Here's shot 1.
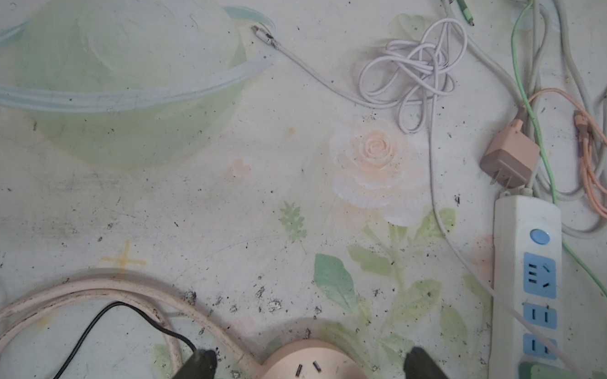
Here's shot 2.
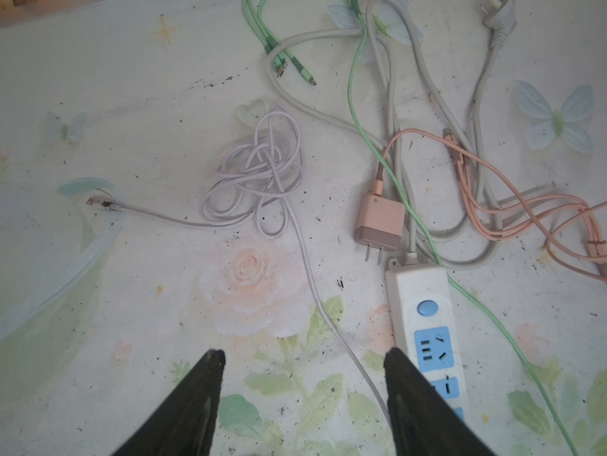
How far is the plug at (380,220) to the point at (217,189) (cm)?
about 17.0 centimetres
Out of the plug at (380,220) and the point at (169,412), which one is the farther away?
the plug at (380,220)
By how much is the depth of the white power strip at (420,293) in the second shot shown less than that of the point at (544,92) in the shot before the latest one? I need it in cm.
10.4 centimetres
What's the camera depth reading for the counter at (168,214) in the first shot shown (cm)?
about 26.4 centimetres
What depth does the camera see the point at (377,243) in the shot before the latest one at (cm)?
about 28.8 centimetres
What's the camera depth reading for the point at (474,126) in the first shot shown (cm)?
about 33.9 centimetres
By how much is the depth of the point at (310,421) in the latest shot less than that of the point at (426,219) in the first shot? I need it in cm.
5.0 centimetres
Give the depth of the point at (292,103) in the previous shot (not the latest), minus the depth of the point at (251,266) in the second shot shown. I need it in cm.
4.4 centimetres
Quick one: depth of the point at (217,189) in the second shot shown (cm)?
about 26.9 centimetres
